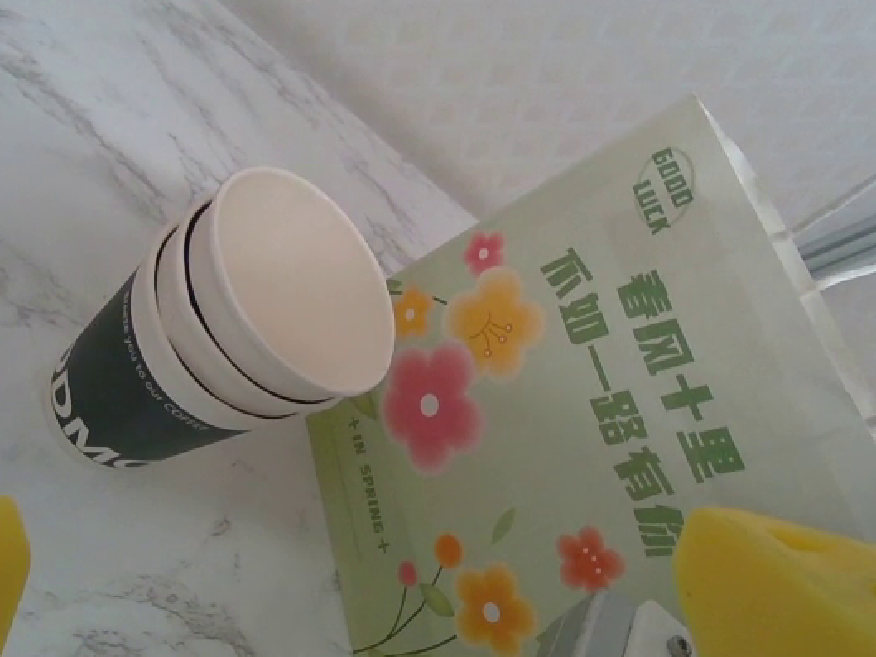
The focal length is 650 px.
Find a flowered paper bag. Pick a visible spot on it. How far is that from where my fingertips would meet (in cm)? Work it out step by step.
Where the fingertips would meet: pixel (352, 535), depth ≈ 9.5 cm
Flowered paper bag: pixel (615, 368), depth ≈ 27.4 cm
Ahead = object depth - fingertip depth = 27.4 - 9.5 = 17.9 cm
Right of the fingertips ≈ 11.3 cm
Down from the fingertips ≈ -1.5 cm
Straight-line distance = sqrt(ahead^2 + right^2 + down^2) = sqrt(17.9^2 + 11.3^2 + (-1.5)^2) = 21.2 cm
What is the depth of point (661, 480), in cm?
25.7
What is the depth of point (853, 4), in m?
0.562
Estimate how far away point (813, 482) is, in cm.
22.2
